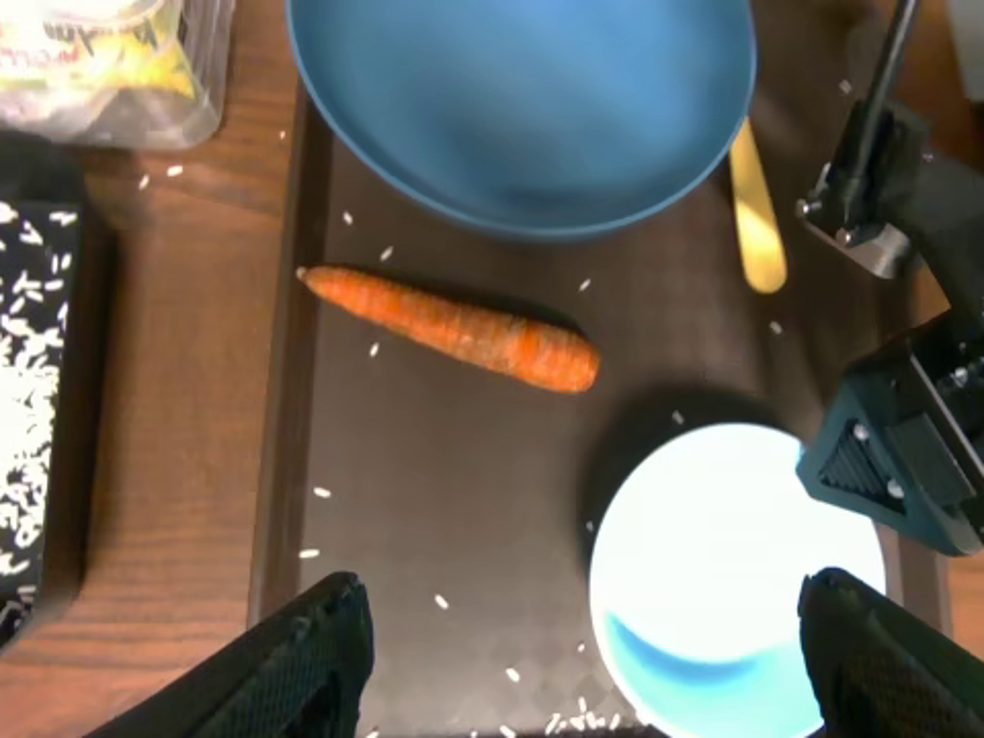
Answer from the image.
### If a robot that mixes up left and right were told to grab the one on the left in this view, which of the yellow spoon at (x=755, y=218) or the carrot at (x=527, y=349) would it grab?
The yellow spoon.

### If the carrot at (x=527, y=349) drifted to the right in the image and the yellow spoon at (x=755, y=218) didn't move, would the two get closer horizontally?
Yes.

